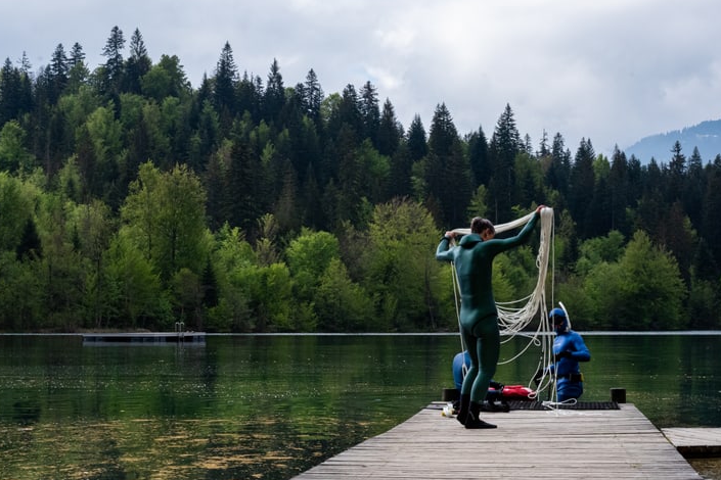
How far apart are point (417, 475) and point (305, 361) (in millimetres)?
48549

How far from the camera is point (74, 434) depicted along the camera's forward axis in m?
26.0

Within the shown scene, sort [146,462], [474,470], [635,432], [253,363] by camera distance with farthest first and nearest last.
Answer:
[253,363] > [146,462] > [635,432] > [474,470]

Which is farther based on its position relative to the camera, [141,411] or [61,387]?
[61,387]

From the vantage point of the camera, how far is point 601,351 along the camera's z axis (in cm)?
7349

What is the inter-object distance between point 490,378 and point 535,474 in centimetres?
374

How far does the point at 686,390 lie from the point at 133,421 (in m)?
20.8

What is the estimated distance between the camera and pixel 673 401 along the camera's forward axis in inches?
1369

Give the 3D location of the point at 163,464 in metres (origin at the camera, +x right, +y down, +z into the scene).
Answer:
(-3.88, 4.41, 21.36)

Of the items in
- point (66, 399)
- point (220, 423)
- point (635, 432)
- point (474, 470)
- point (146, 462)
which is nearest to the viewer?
point (474, 470)

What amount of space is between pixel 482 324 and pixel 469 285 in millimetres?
573

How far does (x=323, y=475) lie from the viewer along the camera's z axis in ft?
38.5

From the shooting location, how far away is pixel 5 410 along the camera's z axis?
31609 millimetres

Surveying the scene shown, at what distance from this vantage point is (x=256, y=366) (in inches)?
2170

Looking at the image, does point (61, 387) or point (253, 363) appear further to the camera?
point (253, 363)

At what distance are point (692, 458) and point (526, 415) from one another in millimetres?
2798

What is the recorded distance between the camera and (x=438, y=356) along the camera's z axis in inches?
2609

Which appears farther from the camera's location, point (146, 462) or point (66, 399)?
point (66, 399)

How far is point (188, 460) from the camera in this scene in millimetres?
21928

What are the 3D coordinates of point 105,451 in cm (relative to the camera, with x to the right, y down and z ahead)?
(-541, 451, 2306)

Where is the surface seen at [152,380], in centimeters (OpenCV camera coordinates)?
(-862, 584, 4506)

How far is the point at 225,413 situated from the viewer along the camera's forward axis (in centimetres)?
3148

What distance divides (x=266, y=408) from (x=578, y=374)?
48.6ft
